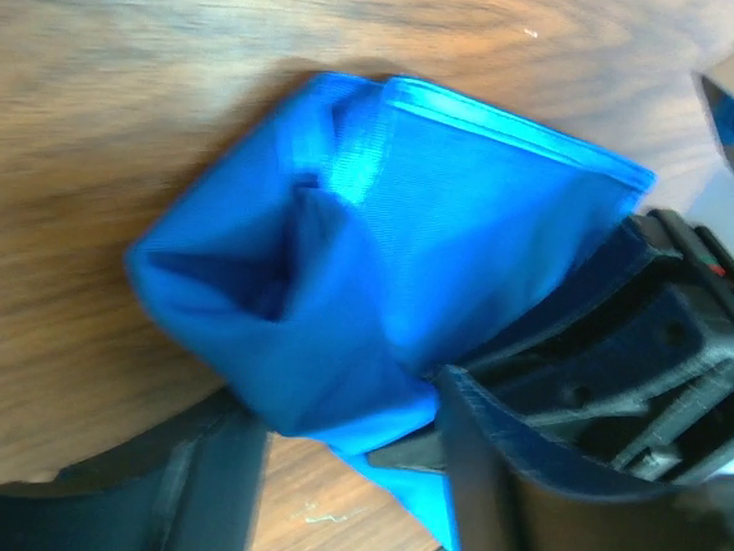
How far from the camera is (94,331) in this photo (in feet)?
0.362

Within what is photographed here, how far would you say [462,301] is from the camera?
188 millimetres

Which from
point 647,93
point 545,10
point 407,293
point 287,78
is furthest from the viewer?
point 647,93

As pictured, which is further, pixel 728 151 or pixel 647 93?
pixel 647 93

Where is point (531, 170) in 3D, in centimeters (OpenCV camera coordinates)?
(5.7, -3.6, 17.0)

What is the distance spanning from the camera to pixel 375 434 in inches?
6.46

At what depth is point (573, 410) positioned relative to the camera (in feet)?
0.474

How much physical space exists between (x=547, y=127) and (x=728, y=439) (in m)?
0.109

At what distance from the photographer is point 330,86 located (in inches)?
4.29

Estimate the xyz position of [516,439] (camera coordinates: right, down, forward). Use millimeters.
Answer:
(27, 30, 87)

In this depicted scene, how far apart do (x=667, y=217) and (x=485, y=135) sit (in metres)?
0.064

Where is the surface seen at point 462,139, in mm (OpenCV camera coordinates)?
(28, -39, 143)

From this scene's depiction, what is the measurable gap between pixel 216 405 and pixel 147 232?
0.128ft

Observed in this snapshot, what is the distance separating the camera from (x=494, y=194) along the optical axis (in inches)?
6.55

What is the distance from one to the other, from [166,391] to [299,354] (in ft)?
0.133

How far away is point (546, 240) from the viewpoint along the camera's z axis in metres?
0.197

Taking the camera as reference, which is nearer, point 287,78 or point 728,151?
point 287,78

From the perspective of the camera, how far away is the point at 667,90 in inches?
7.93

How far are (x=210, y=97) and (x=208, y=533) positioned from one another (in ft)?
0.267

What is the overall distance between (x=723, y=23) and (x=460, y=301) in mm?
157

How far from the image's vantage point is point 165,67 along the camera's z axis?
91 millimetres

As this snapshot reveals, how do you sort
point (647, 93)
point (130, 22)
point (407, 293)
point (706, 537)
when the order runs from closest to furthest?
1. point (706, 537)
2. point (130, 22)
3. point (407, 293)
4. point (647, 93)

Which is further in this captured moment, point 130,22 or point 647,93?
point 647,93
